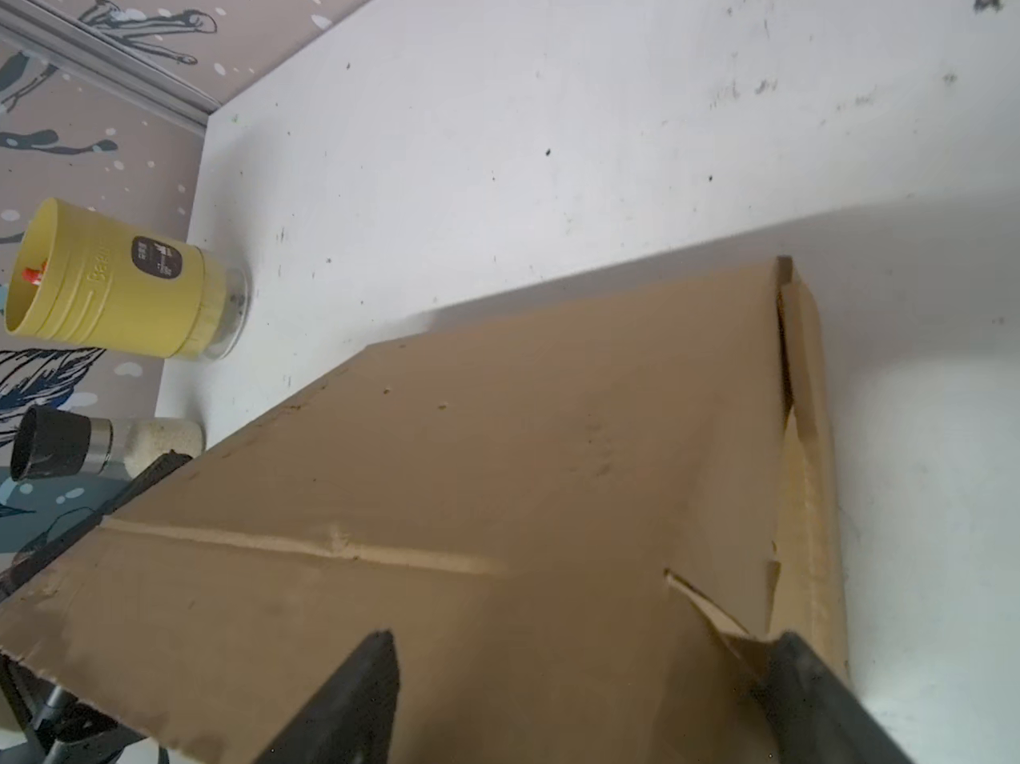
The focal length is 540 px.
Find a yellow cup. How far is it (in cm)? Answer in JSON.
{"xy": [134, 290], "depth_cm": 47.5}
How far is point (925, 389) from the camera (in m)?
0.23
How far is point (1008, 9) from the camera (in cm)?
23.6
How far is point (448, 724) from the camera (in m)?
0.10
